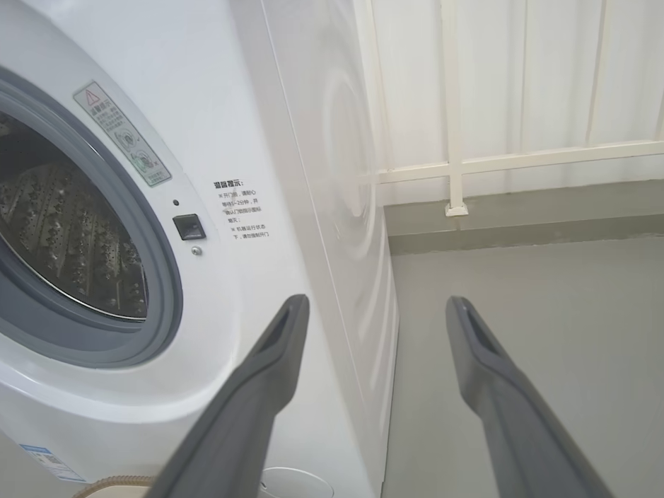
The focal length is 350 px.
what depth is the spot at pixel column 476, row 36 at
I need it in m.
0.995

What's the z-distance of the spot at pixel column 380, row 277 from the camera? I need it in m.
0.620

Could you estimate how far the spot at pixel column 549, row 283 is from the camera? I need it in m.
0.839

